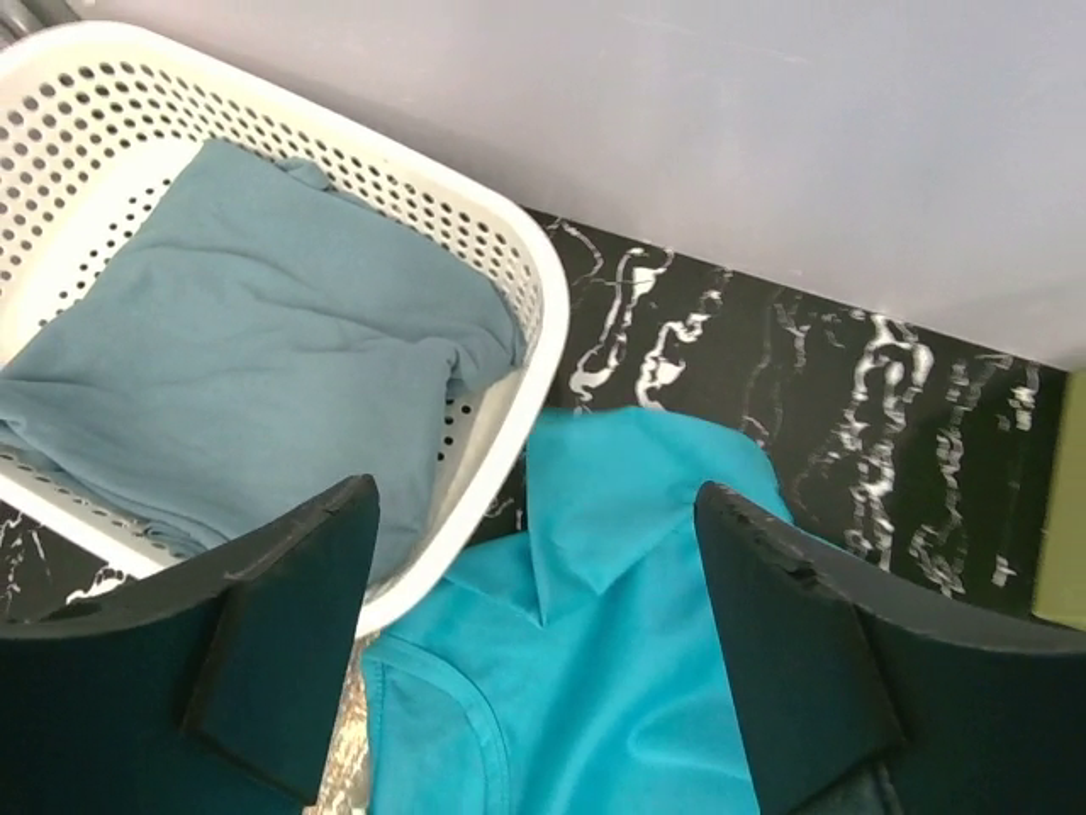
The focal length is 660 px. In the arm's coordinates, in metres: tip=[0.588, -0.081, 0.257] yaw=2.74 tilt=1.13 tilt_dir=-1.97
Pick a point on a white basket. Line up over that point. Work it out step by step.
White basket: at (111, 106)
Spot straight below the gripper: (537, 554)
Offset right in the picture ≈ -0.261 m
Offset up in the picture ≈ 0.260 m
Picture right, in the arm's axes = (cos(yaw), sin(yaw)) = (cos(2.74), sin(2.74)) = (-0.920, 0.391)
Picture up, in the arm's axes = (-sin(yaw), cos(yaw)) = (-0.391, -0.920)
Move = offset right * picture right + offset up * picture up = -0.261 * (-0.920, 0.391) + 0.260 * (-0.391, -0.920) = (0.138, -0.341) m
New position = tip + move = (0.588, -0.081) + (0.138, -0.341) = (0.726, -0.422) m
Distance to move = sqrt(0.138^2 + (-0.341)^2) = 0.368 m
Lined up already (within 0.02 m)? 0.368 >= 0.02, so no
